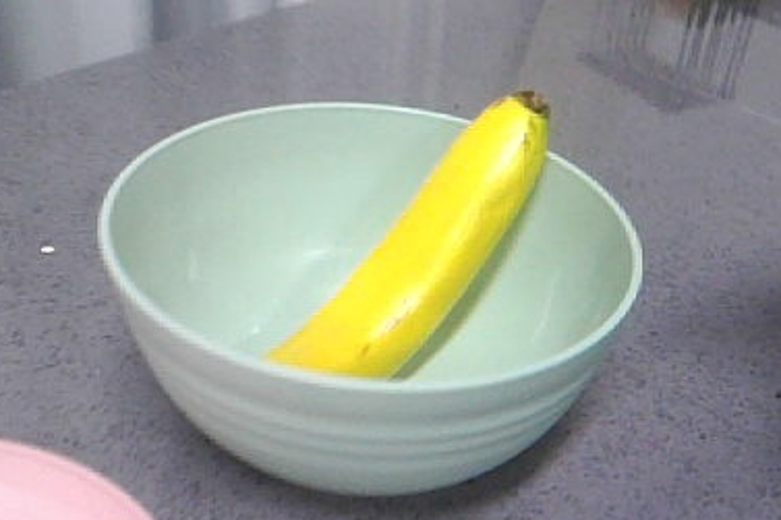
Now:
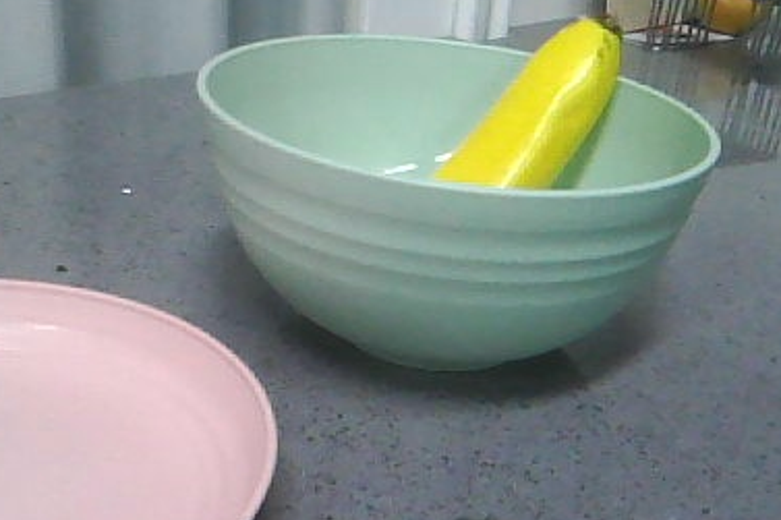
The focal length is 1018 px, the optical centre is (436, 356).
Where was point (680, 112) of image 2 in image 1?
[608, 211]
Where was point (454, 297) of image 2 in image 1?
[372, 477]
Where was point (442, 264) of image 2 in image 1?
[357, 455]
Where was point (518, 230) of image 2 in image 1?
[432, 427]
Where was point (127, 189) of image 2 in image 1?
[48, 246]
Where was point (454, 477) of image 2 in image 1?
out of view
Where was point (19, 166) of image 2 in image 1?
out of view
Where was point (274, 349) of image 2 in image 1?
[202, 469]
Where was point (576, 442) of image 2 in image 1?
out of view
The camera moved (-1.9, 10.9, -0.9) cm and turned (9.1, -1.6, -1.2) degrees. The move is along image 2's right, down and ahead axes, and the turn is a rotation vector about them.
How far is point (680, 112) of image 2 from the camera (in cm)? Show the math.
Same point in image 1: (608, 211)
Lens distortion: small
With the camera's turn undone = (608, 211) rotated by (-9.1, 1.6, 1.2) degrees = (637, 377)
Disparity in y = 377 - 112 = 265 px
Pixels from centre = 377 - 356 = 21 px
Depth = (focal length * move down - pixels from centre * move ahead) / disparity = (1018 * 10.9 - 21 * (-0.9)) / 265 = (11096.2 - (-18.9)) / 265 = 11115.1 / 265 = 41.9 cm
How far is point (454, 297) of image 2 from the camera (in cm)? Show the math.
Same point in image 1: (372, 477)
Lens distortion: small
With the camera's turn undone = (372, 477) rotated by (-9.1, 1.6, 1.2) degrees = (395, 644)
Disparity in y = 644 - 297 = 347 px
Pixels from centre = 644 - 356 = 288 px
Depth = (focal length * move down - pixels from centre * move ahead) / disparity = (1018 * 10.9 - 288 * (-0.9)) / 347 = (11096.2 - (-259.2)) / 347 = 11355.4 / 347 = 32.7 cm
